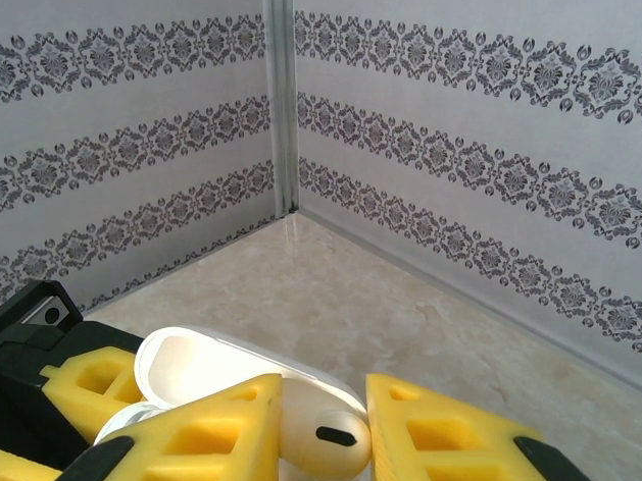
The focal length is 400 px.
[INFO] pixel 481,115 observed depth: 21.1 inches
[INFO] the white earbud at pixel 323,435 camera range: 3.5 inches
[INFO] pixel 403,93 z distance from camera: 23.9 inches
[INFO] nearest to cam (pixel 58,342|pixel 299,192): pixel 58,342
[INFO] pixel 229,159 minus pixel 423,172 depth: 5.1 inches
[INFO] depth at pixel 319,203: 33.8 inches
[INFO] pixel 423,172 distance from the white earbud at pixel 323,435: 23.4 inches
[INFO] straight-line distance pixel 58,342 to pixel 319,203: 29.5 inches
